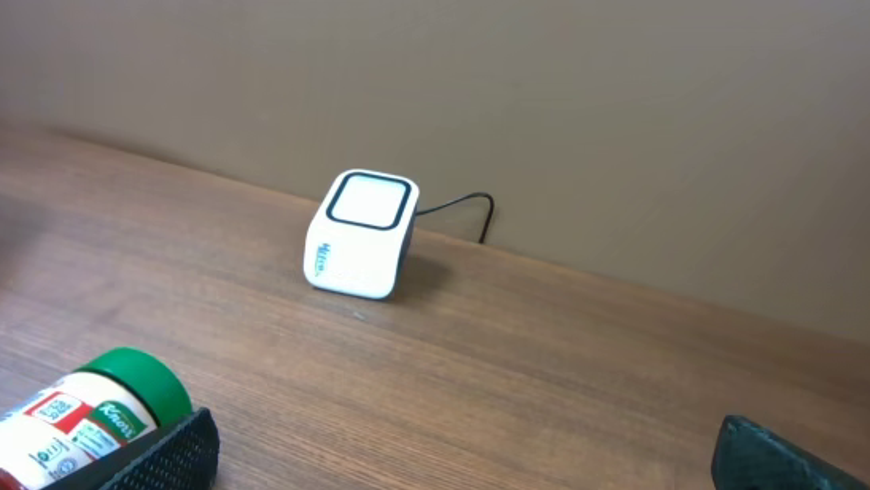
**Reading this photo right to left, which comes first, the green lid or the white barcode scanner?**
the white barcode scanner

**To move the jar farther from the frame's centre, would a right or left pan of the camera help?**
right

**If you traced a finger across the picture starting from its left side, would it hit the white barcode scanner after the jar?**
yes

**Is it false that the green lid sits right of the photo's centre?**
yes

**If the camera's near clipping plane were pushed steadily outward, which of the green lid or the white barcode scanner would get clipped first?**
the green lid

